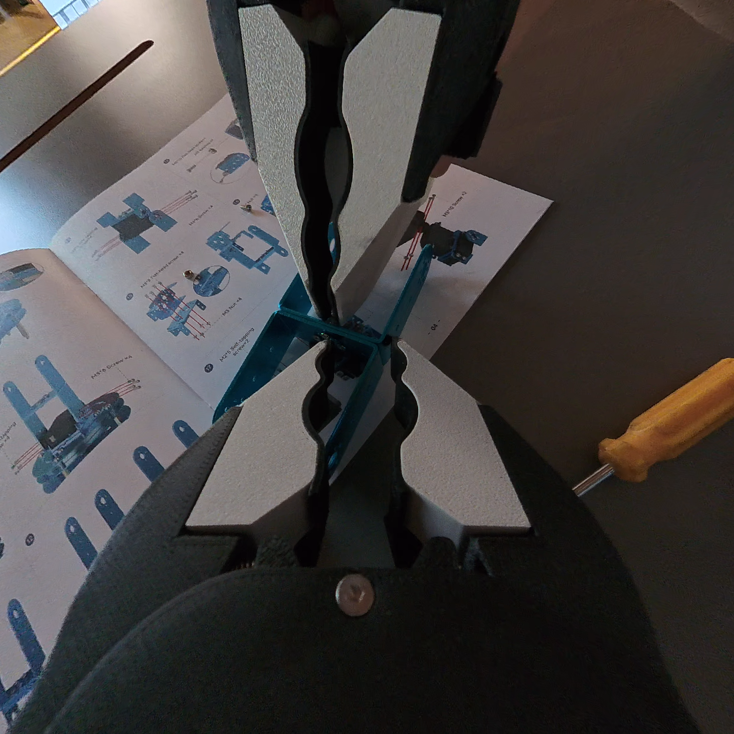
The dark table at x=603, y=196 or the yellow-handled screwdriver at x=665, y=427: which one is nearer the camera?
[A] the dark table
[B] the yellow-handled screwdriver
[B] the yellow-handled screwdriver
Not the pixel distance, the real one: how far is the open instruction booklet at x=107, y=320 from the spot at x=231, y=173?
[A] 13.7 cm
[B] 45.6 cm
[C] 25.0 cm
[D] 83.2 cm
[A] 13.7 cm
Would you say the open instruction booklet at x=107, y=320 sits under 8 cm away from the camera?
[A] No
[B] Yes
[A] No
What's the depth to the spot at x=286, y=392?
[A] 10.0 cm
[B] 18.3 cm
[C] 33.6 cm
[A] 10.0 cm
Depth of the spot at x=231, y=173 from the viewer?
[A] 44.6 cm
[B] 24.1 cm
[B] 24.1 cm
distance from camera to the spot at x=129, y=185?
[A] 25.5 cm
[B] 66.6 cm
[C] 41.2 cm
[A] 25.5 cm
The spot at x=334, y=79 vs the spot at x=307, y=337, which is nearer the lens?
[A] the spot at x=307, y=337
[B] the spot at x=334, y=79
[B] the spot at x=334, y=79
